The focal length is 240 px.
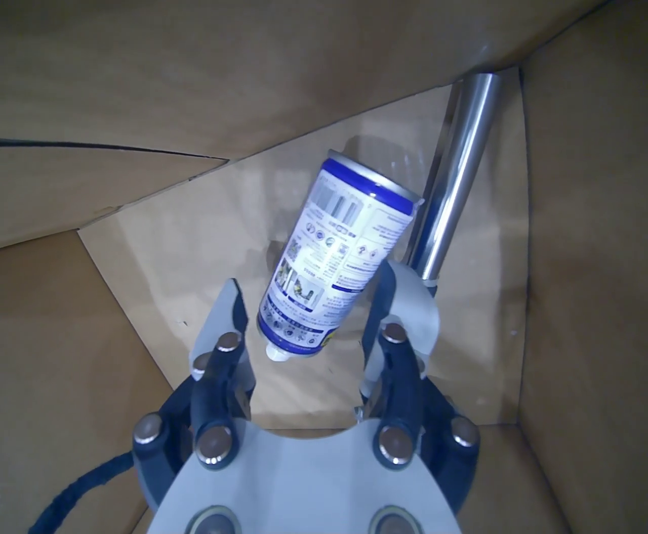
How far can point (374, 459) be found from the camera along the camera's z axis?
62 mm

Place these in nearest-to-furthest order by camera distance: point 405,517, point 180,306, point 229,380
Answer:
point 405,517
point 229,380
point 180,306

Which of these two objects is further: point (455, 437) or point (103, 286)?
point (103, 286)

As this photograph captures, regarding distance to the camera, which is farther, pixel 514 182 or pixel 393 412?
pixel 514 182

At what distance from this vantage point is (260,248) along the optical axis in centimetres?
16.4

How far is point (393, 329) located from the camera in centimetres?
8.5

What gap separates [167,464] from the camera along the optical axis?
0.064m

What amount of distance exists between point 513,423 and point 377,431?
0.175 m

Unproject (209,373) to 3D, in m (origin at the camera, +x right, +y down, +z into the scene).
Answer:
(-0.033, 0.033, 0.078)

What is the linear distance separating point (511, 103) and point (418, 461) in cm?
15.6

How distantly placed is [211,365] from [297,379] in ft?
0.441

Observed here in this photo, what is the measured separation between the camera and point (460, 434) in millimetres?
67

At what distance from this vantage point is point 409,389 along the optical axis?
0.235 feet

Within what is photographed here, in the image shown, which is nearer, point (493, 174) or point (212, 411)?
point (212, 411)

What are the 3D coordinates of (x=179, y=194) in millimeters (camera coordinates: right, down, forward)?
(-90, -48, 161)

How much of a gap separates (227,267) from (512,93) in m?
0.191

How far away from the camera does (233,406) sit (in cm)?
7.4

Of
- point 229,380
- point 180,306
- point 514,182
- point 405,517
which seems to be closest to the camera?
point 405,517

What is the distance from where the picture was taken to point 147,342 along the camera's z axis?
0.219 m

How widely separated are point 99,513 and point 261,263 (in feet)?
0.730

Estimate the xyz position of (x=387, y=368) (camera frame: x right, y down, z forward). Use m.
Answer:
(0.023, 0.032, 0.077)

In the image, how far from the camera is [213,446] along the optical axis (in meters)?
0.062

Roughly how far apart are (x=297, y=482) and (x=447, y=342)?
0.132 metres
